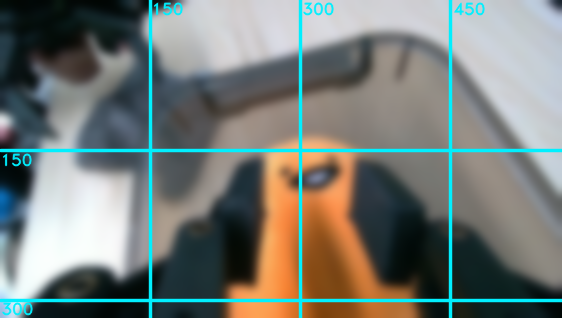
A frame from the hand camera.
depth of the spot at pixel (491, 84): 28.0 cm
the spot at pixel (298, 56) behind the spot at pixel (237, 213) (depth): 9.3 cm
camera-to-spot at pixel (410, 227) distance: 7.2 cm
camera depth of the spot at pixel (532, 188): 10.7 cm
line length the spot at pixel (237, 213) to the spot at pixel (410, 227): 4.3 cm
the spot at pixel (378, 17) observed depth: 35.1 cm
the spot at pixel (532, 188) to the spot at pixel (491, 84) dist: 22.3 cm
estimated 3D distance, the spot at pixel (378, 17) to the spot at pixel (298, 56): 24.5 cm
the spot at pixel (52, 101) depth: 37.7 cm
